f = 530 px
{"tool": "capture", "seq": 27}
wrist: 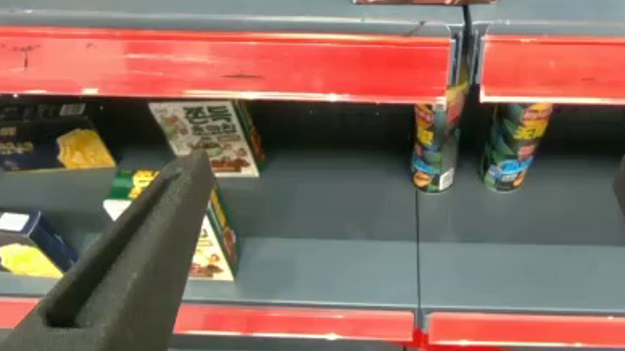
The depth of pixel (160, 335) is 0.097 m.
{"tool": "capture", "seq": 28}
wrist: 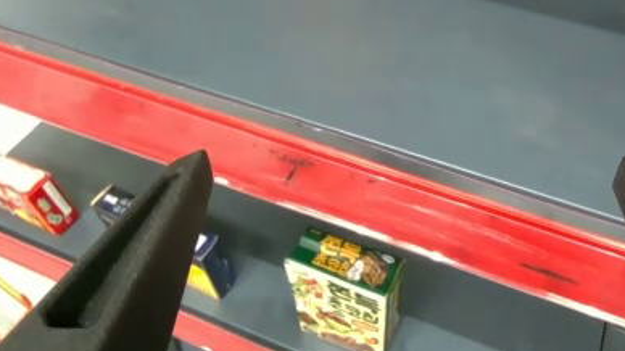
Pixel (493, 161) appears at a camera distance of 0.259 m.
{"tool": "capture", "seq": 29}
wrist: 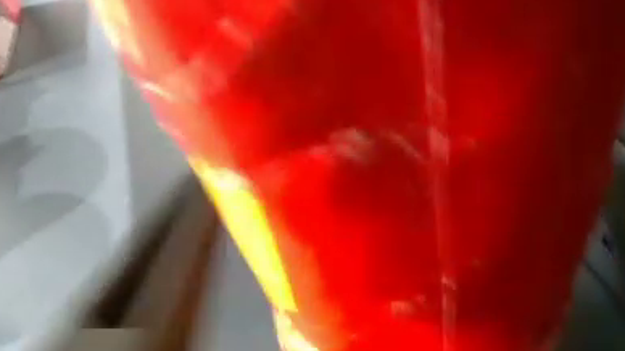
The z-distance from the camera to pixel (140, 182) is 0.257 m.
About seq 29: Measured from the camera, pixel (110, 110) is 0.301 m away.
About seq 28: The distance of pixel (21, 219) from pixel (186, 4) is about 0.535 m.
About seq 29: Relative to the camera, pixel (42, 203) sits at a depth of 0.258 m.
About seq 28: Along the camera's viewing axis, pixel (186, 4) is 0.351 m out.
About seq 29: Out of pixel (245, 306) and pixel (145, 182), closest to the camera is pixel (245, 306).
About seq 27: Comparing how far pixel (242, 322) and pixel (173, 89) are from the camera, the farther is pixel (242, 322).
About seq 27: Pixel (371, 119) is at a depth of 0.781 m.
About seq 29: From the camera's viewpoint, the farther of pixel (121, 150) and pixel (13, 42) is pixel (13, 42).
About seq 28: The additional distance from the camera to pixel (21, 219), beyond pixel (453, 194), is 0.503 m.
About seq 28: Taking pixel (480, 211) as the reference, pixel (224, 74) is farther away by 0.057 m.
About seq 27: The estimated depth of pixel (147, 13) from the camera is 0.335 m.
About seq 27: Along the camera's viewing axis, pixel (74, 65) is 0.343 m out.
